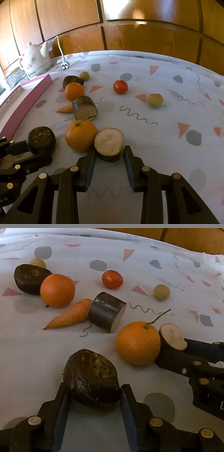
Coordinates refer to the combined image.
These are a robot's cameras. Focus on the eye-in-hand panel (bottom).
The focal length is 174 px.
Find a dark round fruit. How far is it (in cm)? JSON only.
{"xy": [92, 378], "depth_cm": 10.4}
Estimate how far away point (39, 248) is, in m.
0.261
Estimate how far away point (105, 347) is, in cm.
16.3
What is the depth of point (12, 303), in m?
0.180
